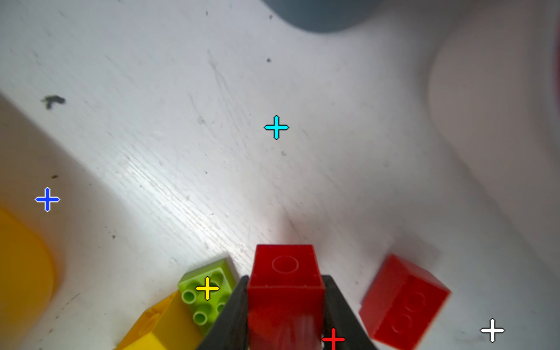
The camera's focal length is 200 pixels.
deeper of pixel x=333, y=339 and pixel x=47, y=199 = pixel x=47, y=199
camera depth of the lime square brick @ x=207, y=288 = 4.9 in
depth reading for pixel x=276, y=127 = 4.8 in
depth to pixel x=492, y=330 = 6.2 in
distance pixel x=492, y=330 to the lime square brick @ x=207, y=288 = 8.8 in
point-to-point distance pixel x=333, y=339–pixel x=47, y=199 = 7.0 in
